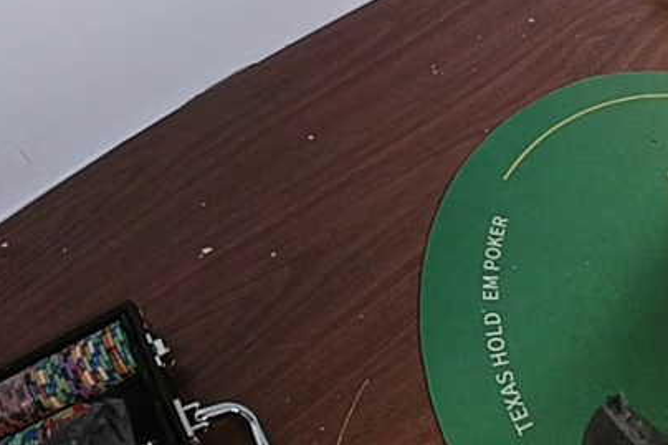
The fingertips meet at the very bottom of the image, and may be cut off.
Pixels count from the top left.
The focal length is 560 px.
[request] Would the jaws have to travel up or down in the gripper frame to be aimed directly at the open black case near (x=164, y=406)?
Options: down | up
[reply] down
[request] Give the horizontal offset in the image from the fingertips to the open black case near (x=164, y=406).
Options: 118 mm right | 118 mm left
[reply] 118 mm left
